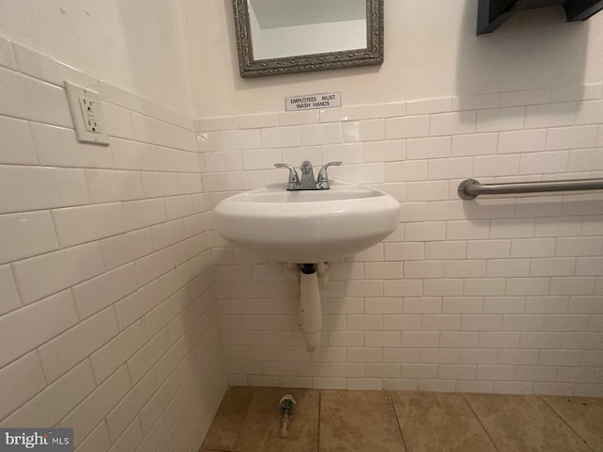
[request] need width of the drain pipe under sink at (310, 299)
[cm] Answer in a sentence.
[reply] Side to side, the width of the drain pipe under sink at (310, 299) is about 6.2 centimetres.
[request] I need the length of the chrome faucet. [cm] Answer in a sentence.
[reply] Judging from the image, the chrome faucet is about 20.7 centimetres long.
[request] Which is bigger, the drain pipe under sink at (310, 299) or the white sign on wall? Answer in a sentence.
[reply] Of the two objects, the white sign on wall and the drain pipe under sink at (310, 299), the larger is the drain pipe under sink.
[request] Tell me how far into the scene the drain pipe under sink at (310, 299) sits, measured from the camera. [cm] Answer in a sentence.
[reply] In camera coordinates, the drain pipe under sink at (310, 299) has a depth of 88.2 centimetres.
